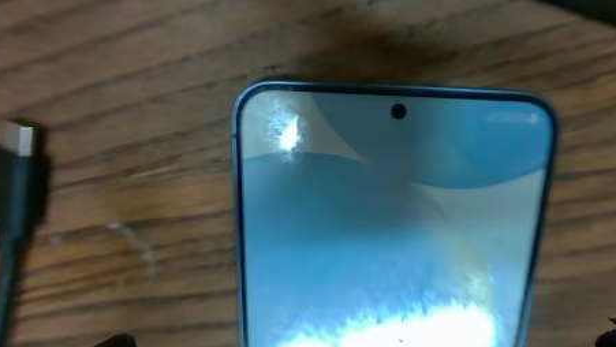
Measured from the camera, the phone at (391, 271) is 110 millimetres away.
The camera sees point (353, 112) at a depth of 101 millimetres.
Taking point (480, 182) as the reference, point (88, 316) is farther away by 25 millimetres.
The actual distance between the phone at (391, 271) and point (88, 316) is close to 85 millimetres.
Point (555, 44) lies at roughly 101 millimetres from the camera.
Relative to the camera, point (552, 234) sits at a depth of 112 millimetres.
